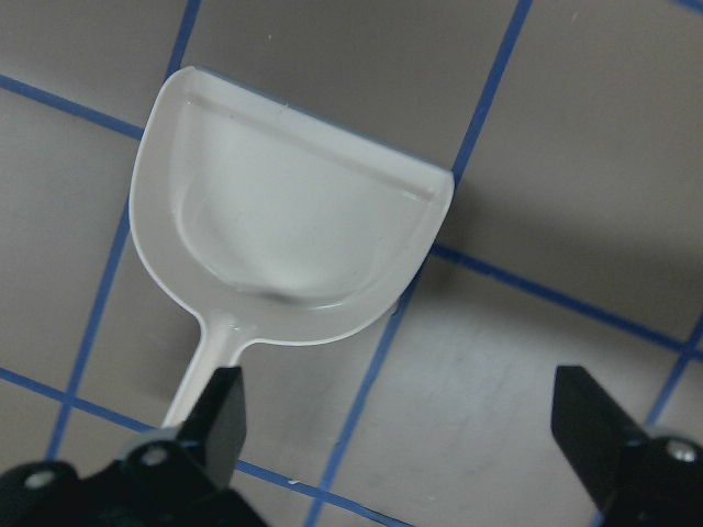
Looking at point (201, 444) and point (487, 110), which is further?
point (487, 110)

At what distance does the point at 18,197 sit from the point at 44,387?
163 mm

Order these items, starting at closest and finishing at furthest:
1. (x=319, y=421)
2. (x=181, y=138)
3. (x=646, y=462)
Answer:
(x=646, y=462) → (x=181, y=138) → (x=319, y=421)

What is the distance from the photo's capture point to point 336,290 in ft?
1.366

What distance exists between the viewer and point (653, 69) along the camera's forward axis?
1.308ft

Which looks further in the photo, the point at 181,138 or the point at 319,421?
the point at 319,421

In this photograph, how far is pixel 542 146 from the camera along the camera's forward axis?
40.6cm

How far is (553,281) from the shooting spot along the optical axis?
1.357ft

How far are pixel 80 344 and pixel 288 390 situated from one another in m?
0.182

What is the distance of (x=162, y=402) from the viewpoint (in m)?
0.433

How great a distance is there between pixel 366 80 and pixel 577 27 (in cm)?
17.0

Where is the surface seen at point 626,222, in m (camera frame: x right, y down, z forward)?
(0.217, -0.032, 0.408)

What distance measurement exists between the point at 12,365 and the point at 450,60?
448 mm

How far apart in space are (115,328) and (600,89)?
442 millimetres

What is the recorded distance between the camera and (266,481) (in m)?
0.435

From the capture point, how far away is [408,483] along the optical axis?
430 millimetres

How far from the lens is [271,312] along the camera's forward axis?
16.42 inches

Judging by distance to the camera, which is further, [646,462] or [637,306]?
[637,306]

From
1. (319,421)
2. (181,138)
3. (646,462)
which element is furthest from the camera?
(319,421)

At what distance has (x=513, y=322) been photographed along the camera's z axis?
417 mm

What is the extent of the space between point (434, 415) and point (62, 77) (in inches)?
16.34

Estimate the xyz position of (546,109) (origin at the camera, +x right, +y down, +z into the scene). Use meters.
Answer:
(0.151, -0.122, 0.404)

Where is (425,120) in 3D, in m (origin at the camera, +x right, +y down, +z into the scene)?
(0.056, -0.114, 0.409)
